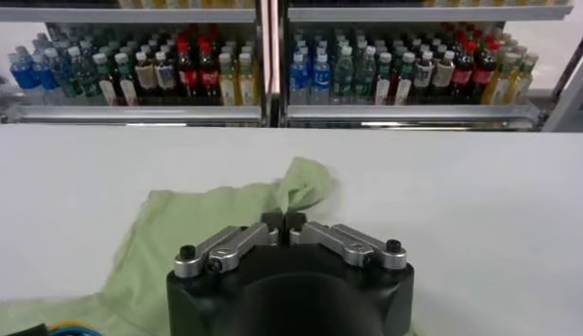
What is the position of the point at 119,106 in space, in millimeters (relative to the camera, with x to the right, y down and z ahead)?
(-604, -215, 1094)

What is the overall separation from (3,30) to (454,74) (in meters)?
1.708

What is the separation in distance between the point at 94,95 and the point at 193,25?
0.458 m

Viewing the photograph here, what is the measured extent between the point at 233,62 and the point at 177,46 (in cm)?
20.6

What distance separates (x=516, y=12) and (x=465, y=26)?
22.0 cm

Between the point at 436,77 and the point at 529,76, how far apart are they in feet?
1.078

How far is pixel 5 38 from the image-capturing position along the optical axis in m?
1.238

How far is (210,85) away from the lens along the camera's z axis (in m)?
1.143

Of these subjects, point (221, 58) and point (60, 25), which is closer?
point (221, 58)

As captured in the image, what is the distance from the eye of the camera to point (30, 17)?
0.990 metres

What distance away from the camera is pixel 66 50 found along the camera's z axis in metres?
1.099

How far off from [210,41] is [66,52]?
0.504m

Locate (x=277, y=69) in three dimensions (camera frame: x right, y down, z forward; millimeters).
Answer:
(-49, -335, 1072)

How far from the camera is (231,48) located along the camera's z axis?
45.49 inches

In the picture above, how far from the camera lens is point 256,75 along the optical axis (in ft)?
3.752

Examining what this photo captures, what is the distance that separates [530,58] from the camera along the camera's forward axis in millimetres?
1080

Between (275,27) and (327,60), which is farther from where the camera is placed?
(327,60)

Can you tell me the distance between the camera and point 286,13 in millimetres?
980

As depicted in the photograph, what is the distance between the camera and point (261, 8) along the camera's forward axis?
89.6 cm

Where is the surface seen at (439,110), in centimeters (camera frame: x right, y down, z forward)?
(52.5, -20.4, 110.7)
